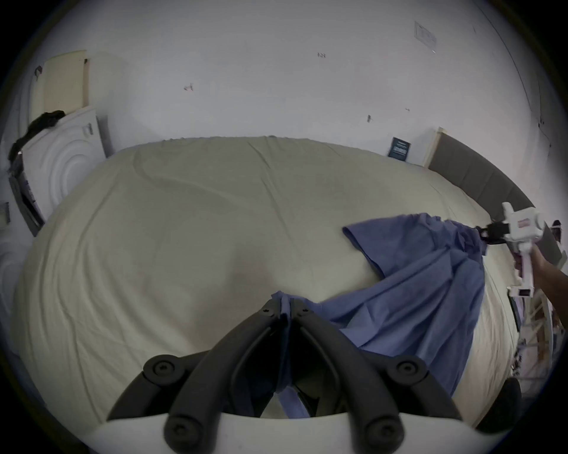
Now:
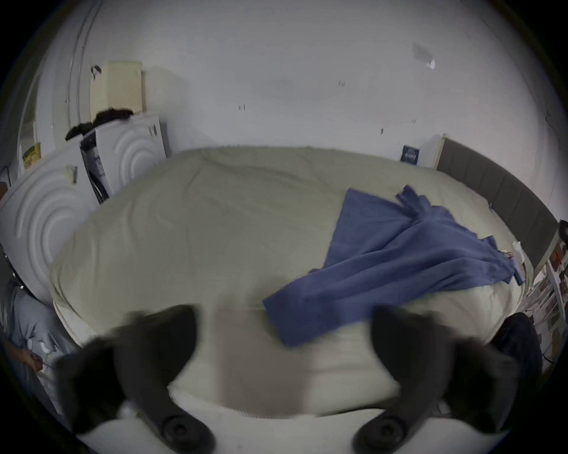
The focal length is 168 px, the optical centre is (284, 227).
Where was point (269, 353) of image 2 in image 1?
out of view
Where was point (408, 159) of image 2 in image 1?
[396, 155]
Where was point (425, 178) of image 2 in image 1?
[422, 185]
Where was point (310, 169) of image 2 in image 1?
[256, 182]
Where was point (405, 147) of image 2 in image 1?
[394, 140]
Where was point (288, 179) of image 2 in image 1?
[206, 216]
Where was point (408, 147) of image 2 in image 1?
[398, 140]
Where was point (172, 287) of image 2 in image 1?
out of view
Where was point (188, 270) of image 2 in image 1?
out of view
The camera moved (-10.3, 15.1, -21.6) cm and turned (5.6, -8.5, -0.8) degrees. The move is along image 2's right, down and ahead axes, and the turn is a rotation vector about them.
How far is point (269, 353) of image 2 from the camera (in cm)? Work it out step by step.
Match in image 1: out of view, so can't triangulate
Depth ~ 15.5 cm
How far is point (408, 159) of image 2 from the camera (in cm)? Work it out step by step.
Match in image 1: (396, 155)
Lens distortion: too large to triangulate
Depth ~ 105.1 cm
